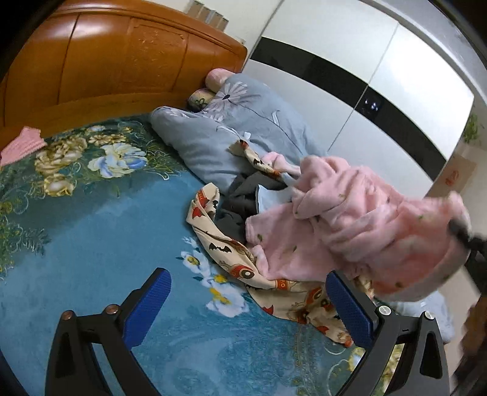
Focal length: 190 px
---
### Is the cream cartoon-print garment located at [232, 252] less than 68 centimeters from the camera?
Yes

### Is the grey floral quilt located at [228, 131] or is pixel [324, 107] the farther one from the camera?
pixel [324, 107]

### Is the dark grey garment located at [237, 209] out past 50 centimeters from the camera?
No

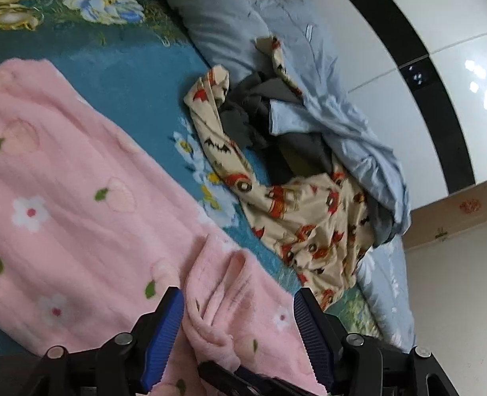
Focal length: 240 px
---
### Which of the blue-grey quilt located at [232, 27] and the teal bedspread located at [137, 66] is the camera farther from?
blue-grey quilt

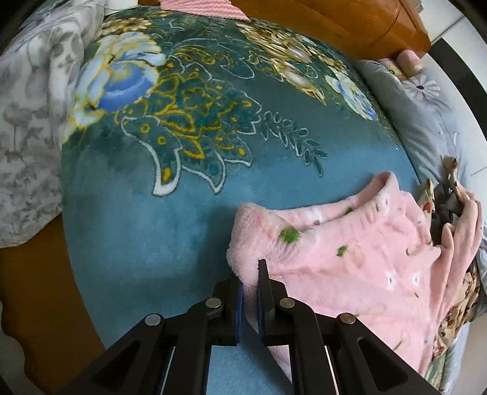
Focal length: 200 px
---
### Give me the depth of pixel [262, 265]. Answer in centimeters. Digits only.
11.1

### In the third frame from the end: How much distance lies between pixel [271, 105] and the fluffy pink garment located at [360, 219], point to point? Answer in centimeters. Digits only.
69.9

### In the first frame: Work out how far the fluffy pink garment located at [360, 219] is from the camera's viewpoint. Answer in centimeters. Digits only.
28.2

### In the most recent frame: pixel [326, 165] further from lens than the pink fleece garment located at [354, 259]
Yes

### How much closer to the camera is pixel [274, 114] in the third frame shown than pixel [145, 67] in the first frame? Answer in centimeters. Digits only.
33.3

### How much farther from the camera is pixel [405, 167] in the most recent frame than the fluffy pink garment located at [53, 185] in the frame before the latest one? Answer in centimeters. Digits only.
21.3

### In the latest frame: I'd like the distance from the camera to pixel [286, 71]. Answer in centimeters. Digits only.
29.5

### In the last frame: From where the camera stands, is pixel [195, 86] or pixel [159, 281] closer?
pixel [159, 281]

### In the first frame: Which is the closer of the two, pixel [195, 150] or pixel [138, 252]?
pixel [138, 252]

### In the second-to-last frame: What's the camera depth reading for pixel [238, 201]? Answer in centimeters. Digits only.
39.1

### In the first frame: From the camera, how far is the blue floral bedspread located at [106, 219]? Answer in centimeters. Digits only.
31.9

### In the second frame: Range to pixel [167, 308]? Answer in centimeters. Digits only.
9.2

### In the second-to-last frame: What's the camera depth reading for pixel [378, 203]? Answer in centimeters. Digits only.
45.0

